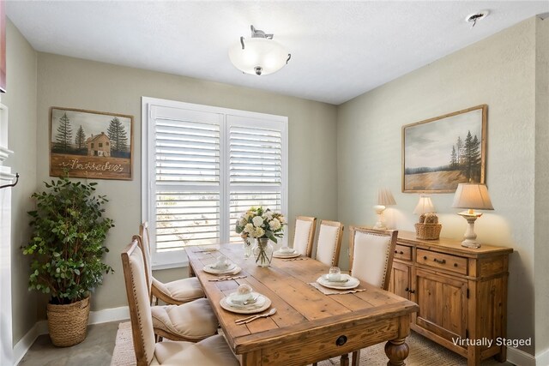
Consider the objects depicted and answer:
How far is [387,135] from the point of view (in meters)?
3.61

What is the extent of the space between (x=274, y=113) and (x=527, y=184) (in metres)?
2.79

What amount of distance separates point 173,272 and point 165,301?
1118 mm

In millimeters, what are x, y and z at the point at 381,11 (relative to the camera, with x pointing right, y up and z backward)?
(800, 1285, -2189)

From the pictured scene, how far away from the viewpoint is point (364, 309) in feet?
4.76

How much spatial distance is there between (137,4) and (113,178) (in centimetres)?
174

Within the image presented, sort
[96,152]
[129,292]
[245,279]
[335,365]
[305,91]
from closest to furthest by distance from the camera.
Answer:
1. [129,292]
2. [245,279]
3. [335,365]
4. [96,152]
5. [305,91]

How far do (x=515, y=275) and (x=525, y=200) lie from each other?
1.98 ft

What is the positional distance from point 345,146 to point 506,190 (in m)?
2.21

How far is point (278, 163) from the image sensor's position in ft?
13.1

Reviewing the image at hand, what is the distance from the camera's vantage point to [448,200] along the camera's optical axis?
2.87 m

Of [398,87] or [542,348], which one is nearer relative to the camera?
[542,348]

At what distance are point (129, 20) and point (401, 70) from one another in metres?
2.72

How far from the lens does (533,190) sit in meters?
2.22

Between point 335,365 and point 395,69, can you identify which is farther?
point 395,69

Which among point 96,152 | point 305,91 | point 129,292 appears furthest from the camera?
point 305,91

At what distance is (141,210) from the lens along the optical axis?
3221mm

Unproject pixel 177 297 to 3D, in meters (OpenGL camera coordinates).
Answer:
(-0.78, -0.92, -2.35)

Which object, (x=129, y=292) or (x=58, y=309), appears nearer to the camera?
(x=129, y=292)

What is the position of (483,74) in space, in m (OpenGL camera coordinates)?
(1.85, 0.96, -2.59)

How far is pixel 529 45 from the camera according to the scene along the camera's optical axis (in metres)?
2.27

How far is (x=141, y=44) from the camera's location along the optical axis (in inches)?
107

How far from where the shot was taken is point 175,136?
340 cm
